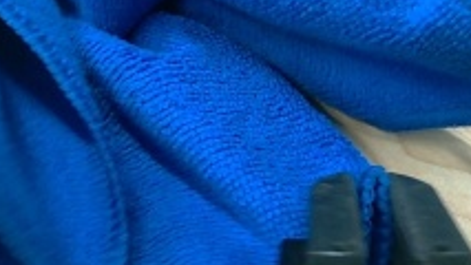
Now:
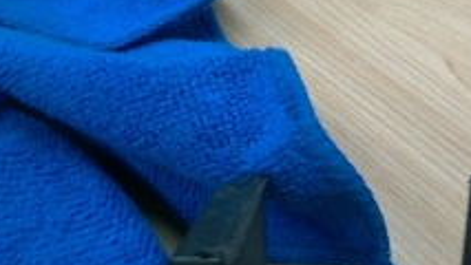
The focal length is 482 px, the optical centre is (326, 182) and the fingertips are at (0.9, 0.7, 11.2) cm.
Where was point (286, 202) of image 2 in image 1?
[445, 60]
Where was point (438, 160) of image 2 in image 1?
out of view
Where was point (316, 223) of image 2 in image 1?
[462, 85]
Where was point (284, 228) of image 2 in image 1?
[429, 95]
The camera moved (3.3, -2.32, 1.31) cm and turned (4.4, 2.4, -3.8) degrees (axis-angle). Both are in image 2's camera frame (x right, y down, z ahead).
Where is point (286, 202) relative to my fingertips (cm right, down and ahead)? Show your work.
Match in image 1: (445, 60)
Lens distortion: small
Without the rotation = (445, 60) rotated by (-4.4, -2.4, 3.8) degrees = (429, 107)
Parallax in x = 429 - 286 = 143 px
Pixels from centre = 429 - 326 = 103 px
Depth = (focal length × move right - pixels from centre × move ahead) / parallax = (482 × 3.3 - 103 × 1.31) / 143 = (1590.6 - 134.93) / 143 = 1455.67 / 143 = 10.2 cm
Right of the camera = (x - centre x) × depth / focal length = (286 - 326) × 10.2 / 482 = -0.8 cm
Down from the camera = (y - centre y) × depth / focal length = (202 - 182) × 10.2 / 482 = 0.4 cm
From the fingertips = (right, down, depth) - fingertips = (-0.8, 0.4, 10.2) - (0.9, 0.7, 11.2) = (-1.7, -0.3, -1.0) cm
Would the fingertips close on that exact spot? yes
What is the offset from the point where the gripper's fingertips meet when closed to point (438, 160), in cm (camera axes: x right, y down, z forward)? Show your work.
Match in image 1: out of view, so can't triangulate
Depth ≈ 15.6 cm
Right of the camera = (x - centre x) × depth / focal length = (438 - 326) × 15.6 / 482 = 3.6 cm
Down from the camera = (y - centre y) × depth / focal length = (160 - 182) × 15.6 / 482 = -0.7 cm
From the fingertips = (right, down, depth) - fingertips = (3.6, -0.7, 15.6) - (0.9, 0.7, 11.2) = (2.7, -1.4, 4.4) cm
Would the fingertips close on that exact spot? no
